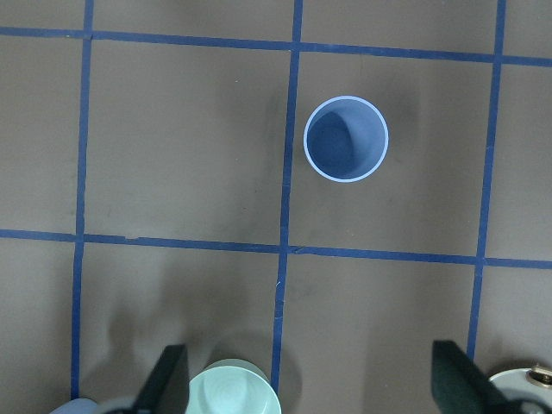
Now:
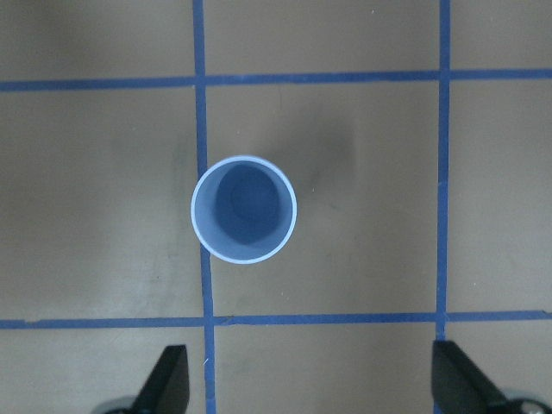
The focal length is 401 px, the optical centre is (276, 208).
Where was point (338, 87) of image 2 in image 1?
[409, 61]
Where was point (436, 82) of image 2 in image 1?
[491, 64]
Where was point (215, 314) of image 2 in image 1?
[289, 243]
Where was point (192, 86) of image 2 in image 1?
[289, 50]
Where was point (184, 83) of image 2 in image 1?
[282, 47]
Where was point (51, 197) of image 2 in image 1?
[161, 133]
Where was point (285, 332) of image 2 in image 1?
[347, 264]
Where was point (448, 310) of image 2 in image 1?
[486, 256]
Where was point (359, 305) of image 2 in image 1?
[411, 246]
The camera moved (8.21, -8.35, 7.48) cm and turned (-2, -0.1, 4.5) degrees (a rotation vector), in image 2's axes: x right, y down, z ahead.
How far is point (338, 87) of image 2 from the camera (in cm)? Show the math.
Match in image 1: (409, 61)
Lens distortion: small
Without the rotation = (409, 61) rotated by (2, 0.1, -4.5) degrees = (399, 35)
Disparity in x = 399 − 338 = 61 px
Pixels from centre = 399 − 276 = 123 px
Depth = (focal length × move right − pixels from centre × move ahead) ÷ disparity = (401 × 8.21 − 123 × 7.48) ÷ 61 = (3292.21 − 920.04) ÷ 61 = 2372.17 ÷ 61 = 38.9 cm
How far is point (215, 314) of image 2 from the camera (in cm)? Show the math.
Match in image 1: (289, 243)
Lens distortion: small
Without the rotation = (289, 243) rotated by (2, 0.1, -4.5) degrees = (292, 228)
Disparity in y = 228 − 314 = -86 px
Pixels from centre = 228 − 208 = 20 px
Depth = (focal length × move down − pixels from centre × move ahead) ÷ disparity = (401 × (-8.35) − 20 × 7.48) ÷ (-86) = (-3348.35 − 149.6) ÷ (-86) = -3497.95 ÷ (-86) = 40.7 cm
